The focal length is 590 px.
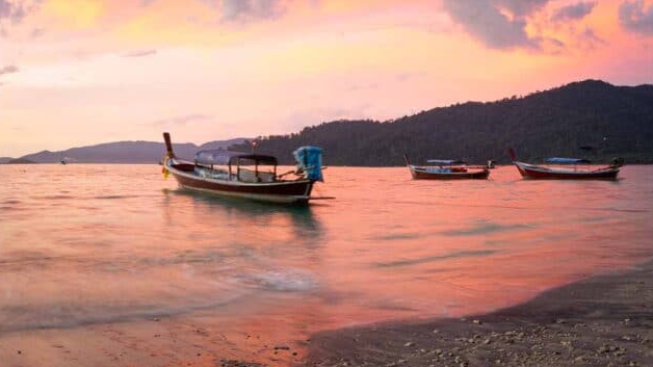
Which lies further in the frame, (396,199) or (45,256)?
(396,199)

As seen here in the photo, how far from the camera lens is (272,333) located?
1031 centimetres

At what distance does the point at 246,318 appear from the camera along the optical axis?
11734 millimetres

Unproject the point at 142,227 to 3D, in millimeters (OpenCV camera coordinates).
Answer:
(-10272, 2441, 33315)

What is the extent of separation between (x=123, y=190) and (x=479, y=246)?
60520 mm

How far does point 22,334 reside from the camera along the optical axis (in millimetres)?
11114

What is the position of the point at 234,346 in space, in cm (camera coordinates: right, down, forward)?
(-146, 258, 945)

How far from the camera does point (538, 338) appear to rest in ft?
28.4

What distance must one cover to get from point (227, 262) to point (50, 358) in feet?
37.0

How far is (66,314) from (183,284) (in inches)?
152

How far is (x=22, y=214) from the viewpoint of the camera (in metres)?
41.7

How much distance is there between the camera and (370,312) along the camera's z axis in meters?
11.7

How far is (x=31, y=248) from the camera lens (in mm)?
24550

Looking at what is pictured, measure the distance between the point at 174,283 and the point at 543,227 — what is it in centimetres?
2039

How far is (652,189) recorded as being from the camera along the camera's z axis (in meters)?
65.6

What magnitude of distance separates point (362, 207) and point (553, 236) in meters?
22.3

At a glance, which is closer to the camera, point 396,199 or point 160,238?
point 160,238

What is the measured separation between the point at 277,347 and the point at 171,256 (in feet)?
45.9

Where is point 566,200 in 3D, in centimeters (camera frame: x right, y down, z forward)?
(2074, 144, 5083)

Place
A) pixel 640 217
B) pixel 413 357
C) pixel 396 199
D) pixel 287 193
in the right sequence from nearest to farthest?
1. pixel 413 357
2. pixel 640 217
3. pixel 287 193
4. pixel 396 199

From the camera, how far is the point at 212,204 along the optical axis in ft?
155

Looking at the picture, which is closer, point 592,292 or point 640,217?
point 592,292

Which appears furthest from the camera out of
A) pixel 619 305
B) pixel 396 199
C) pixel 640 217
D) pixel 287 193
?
pixel 396 199
